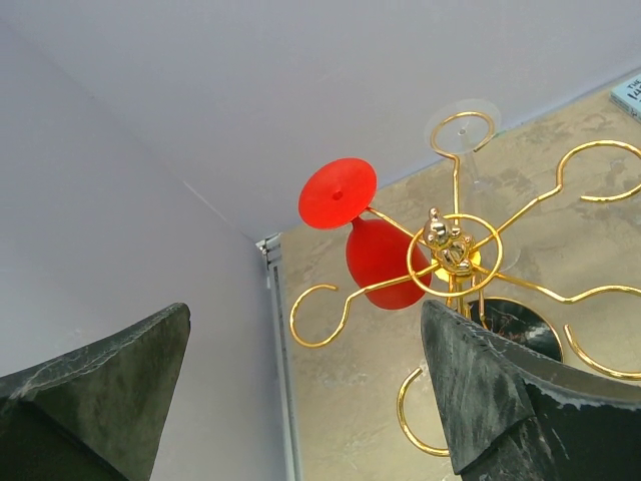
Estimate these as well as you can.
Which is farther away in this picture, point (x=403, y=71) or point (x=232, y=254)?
Point (x=232, y=254).
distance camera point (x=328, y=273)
690 millimeters.
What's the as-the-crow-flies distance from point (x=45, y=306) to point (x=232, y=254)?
375 millimeters.
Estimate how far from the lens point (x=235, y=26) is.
496 millimeters.
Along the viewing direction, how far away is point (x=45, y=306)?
362 millimeters.
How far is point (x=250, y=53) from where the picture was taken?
525 millimeters.
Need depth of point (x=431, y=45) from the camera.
554 millimeters.
